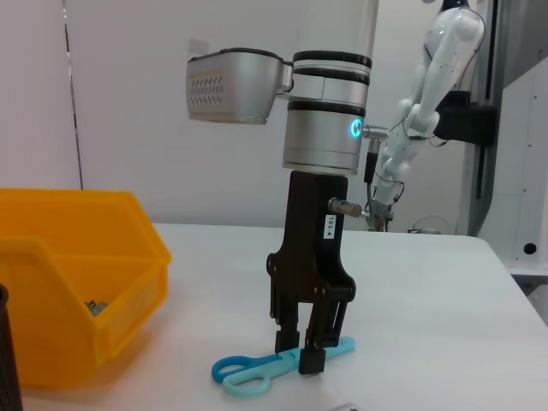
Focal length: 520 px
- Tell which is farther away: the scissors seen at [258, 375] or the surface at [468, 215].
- For the scissors seen at [258, 375] versus the surface at [468, 215], the deeper object is the surface at [468, 215].
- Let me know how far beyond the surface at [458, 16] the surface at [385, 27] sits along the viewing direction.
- The camera's distance to the surface at [385, 27] is greater than its distance to the surface at [458, 16] by 0.73 m.
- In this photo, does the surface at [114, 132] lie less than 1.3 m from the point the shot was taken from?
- yes
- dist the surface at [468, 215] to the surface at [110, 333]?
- The straight-line distance between the surface at [468, 215] and the surface at [110, 333] is 1.78 m.
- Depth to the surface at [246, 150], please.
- The distance from the camera to the surface at [246, 150] is 0.79 m.
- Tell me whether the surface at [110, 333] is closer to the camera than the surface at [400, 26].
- yes
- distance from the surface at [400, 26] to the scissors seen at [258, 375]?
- The direct distance between the surface at [400, 26] and the scissors seen at [258, 375] works out to 2.35 m.
